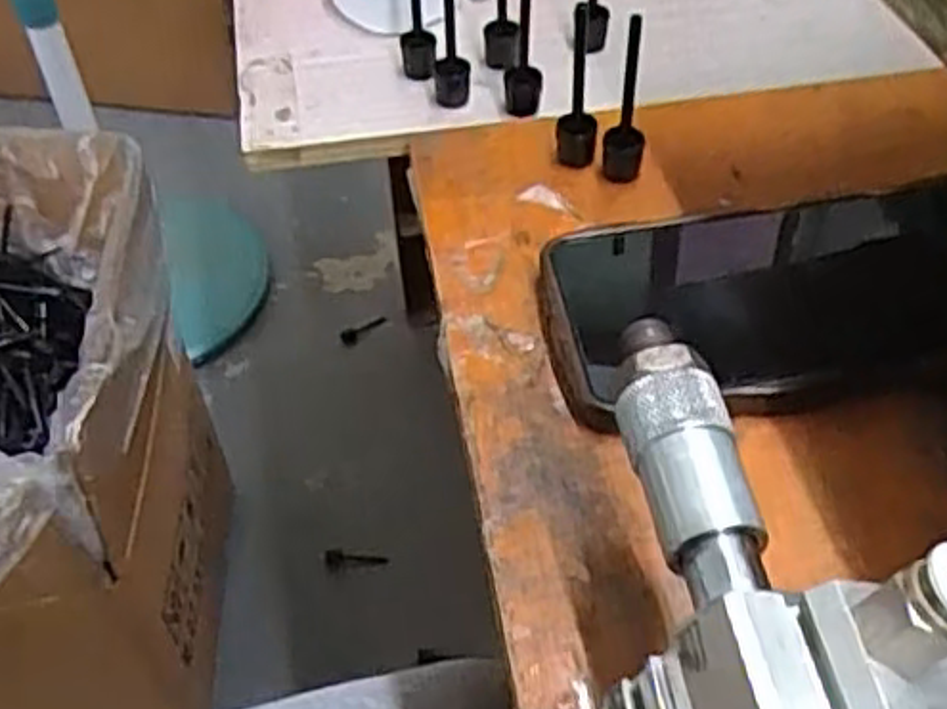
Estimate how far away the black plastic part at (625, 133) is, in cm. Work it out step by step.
Edges: (641, 16), (614, 184)
True size ≈ 5.9 cm
Size in pixels = sqrt((641 - 614)^2 + (184 - 16)^2) = 170 px
Focal length ≈ 1070 px
Depth = focal length * true size / size in pixels = 1070 * 5.9 / 170 = 37.1 cm
